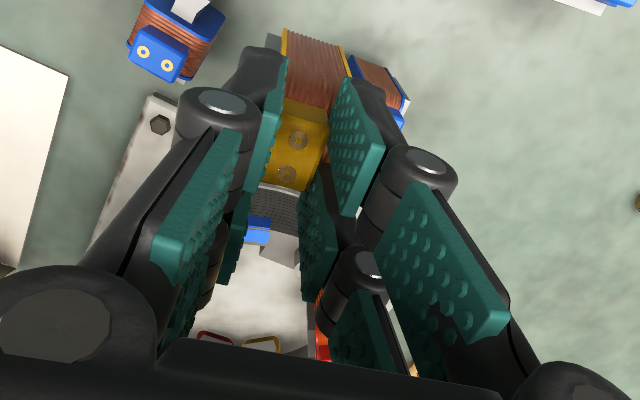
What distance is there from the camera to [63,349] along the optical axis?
0.035 metres

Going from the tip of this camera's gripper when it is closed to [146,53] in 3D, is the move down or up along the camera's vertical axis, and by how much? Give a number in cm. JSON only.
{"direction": "up", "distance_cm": 6.0}

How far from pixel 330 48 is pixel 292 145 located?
0.075 m

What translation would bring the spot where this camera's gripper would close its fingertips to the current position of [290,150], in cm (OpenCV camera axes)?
(-0.1, -0.5, 0.3)

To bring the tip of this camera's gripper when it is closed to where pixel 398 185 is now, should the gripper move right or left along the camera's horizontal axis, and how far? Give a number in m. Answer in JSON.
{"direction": "right", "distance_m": 0.024}

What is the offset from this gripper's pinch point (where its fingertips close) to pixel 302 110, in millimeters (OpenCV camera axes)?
(3, -17, 5)

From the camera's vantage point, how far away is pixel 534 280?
431 millimetres

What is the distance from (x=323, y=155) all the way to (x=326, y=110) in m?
0.016

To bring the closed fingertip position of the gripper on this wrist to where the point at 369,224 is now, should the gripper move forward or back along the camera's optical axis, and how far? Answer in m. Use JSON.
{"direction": "back", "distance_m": 0.032}

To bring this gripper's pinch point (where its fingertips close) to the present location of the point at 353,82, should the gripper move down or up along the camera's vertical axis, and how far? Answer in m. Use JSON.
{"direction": "up", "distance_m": 0.024}

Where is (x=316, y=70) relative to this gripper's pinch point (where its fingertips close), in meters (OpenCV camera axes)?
(0.007, -0.034, 0.023)

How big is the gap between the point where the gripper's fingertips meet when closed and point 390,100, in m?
0.139

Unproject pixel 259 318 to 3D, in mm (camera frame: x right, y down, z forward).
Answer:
(-57, 112, 418)

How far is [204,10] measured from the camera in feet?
0.867

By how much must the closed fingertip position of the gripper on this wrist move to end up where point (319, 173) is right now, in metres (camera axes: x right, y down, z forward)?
(0.008, 0.002, 0.012)

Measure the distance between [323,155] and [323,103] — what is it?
1.9cm

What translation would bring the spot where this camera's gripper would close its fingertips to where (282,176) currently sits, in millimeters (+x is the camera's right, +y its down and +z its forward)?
(-3, 3, 7)

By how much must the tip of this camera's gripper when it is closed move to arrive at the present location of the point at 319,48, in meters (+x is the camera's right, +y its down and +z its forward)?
(0.008, -0.051, 0.050)

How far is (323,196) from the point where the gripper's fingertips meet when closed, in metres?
0.013

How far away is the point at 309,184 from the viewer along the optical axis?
5.49 inches
